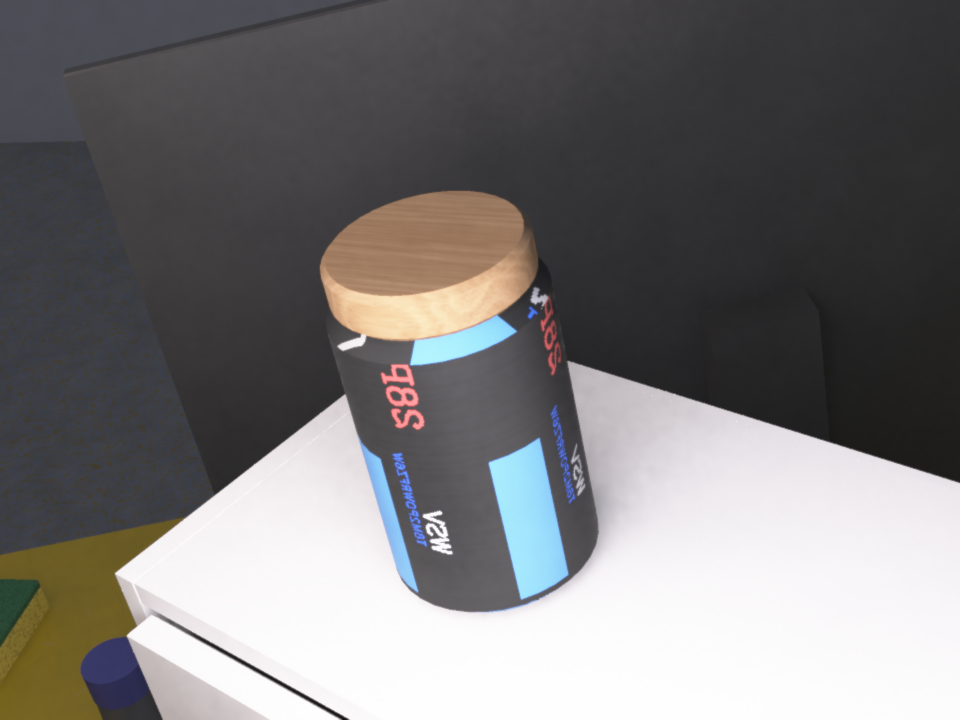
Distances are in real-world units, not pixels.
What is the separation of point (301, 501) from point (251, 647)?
73 millimetres

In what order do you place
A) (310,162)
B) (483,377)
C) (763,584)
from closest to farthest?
(483,377) → (763,584) → (310,162)

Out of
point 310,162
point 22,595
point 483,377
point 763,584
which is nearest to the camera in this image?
point 483,377

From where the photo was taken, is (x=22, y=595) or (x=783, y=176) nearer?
(x=783, y=176)

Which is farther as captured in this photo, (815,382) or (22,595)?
(22,595)

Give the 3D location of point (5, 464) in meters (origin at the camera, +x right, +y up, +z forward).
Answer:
(-0.878, -0.193, 2.889)

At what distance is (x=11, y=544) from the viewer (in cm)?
267.9

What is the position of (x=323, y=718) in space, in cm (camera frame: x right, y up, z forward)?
(-4.9, -11.2, 48.9)

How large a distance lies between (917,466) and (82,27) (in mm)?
3373

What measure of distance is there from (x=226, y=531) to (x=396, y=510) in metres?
0.104

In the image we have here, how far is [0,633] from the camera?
1083 millimetres

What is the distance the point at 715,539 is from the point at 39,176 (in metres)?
3.689

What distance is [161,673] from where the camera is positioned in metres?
0.539

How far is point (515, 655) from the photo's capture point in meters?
0.479

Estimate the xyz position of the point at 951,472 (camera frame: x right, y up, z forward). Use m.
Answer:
(0.263, -0.063, 0.870)

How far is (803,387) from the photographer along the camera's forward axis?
0.791 metres

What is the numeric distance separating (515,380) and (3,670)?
2.458ft

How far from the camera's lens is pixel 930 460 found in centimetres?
86.3

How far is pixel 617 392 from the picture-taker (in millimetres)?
583

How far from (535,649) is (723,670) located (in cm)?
5.9

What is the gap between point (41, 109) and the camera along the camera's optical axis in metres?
4.077

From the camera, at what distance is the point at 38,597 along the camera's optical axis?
1124 millimetres

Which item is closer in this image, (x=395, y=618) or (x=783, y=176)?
(x=395, y=618)
